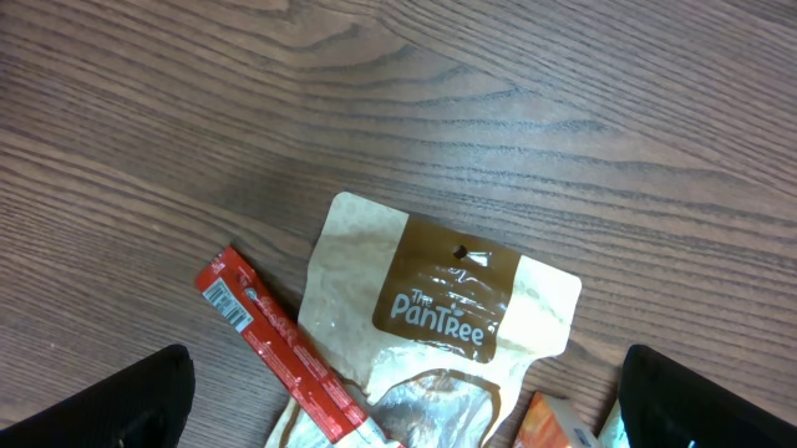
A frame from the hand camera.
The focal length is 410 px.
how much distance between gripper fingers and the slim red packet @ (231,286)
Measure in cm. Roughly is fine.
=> 17
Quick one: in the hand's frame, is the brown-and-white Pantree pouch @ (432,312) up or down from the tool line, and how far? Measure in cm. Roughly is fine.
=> 7 down
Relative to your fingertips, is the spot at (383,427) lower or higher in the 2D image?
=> lower
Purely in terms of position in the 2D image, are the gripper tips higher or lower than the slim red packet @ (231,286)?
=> lower
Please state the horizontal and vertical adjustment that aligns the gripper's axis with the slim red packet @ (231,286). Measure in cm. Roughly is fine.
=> 10 left / 6 down
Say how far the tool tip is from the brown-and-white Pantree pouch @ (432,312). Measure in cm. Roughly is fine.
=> 13
